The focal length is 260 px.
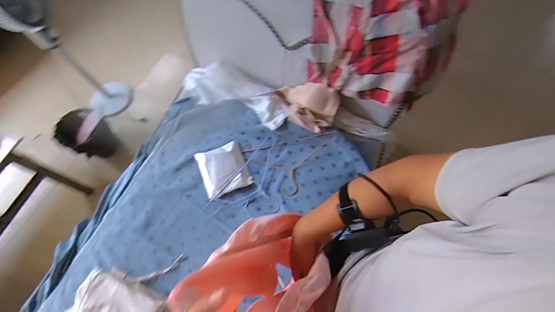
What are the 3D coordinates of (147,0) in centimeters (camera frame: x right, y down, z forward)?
(-86.6, -103.7, 172.4)

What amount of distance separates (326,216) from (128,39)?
1.973 meters

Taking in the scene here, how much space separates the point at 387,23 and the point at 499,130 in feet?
2.962

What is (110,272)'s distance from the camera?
0.840 metres

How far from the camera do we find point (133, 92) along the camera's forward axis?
75.79 inches

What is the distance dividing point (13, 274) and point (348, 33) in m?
2.244

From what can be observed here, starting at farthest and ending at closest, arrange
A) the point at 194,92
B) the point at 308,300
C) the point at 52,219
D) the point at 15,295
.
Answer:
the point at 15,295 → the point at 52,219 → the point at 194,92 → the point at 308,300

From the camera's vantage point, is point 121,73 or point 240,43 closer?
point 240,43

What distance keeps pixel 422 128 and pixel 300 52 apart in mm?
756

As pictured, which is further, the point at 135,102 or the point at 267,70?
the point at 135,102

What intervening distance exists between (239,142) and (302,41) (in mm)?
444

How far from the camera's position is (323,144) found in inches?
39.92

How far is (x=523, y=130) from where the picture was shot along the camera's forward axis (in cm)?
123.9

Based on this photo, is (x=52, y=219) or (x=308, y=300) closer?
(x=308, y=300)

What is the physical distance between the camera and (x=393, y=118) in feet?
3.440

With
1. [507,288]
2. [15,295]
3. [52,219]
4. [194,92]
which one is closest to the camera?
[507,288]

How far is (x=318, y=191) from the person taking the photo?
948mm

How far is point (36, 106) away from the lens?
1618 millimetres

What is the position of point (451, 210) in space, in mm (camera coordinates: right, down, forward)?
(189, 60, 280)

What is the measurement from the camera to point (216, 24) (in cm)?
100.4

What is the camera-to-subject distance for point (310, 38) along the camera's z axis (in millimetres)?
894

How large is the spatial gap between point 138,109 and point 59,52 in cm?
56.6

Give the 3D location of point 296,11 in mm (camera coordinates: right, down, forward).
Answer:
(63, -480, 861)
